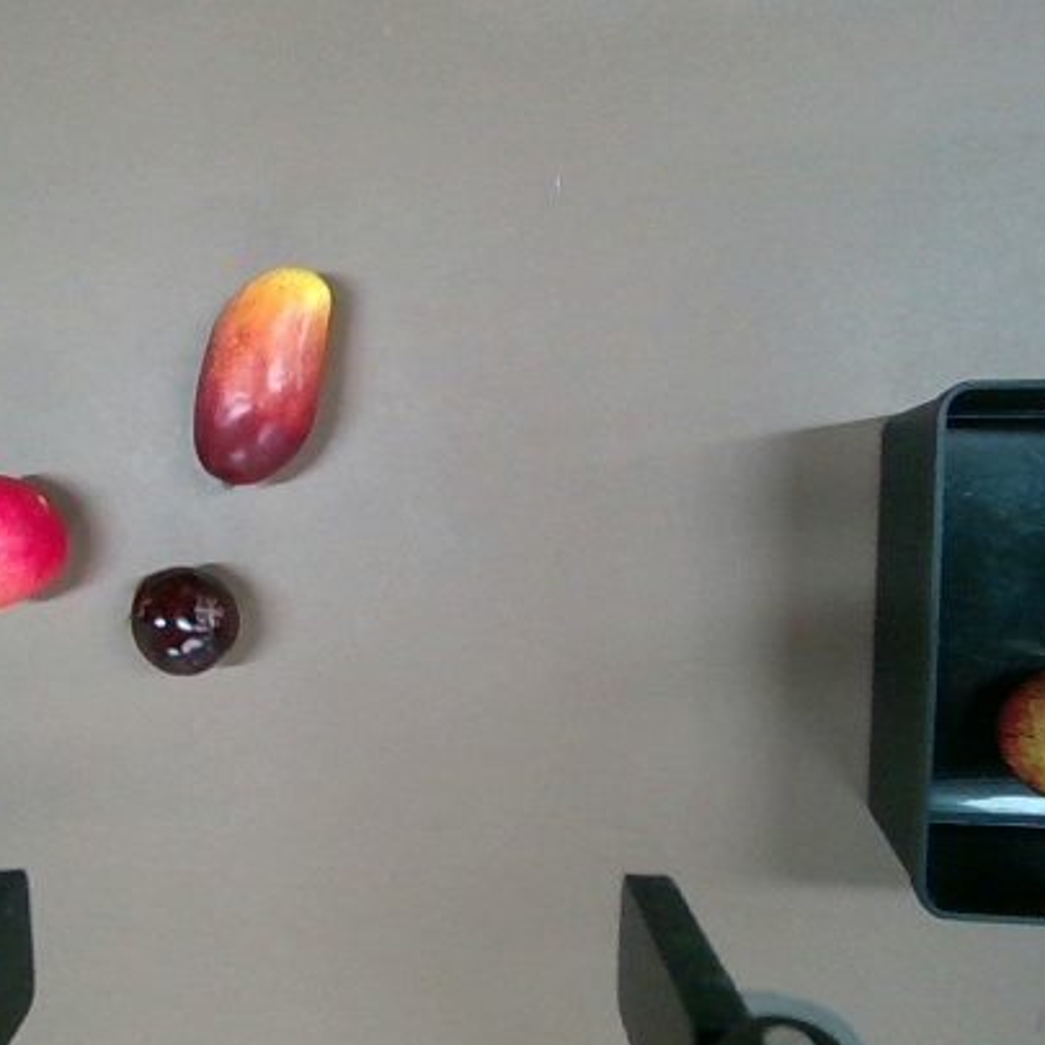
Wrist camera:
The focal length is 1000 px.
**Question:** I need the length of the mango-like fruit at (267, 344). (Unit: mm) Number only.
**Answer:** 117

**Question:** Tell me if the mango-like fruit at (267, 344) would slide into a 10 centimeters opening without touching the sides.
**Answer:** Yes

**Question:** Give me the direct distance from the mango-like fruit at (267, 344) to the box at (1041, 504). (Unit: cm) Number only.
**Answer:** 41.4

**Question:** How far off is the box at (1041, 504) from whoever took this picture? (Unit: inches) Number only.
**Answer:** 20.4

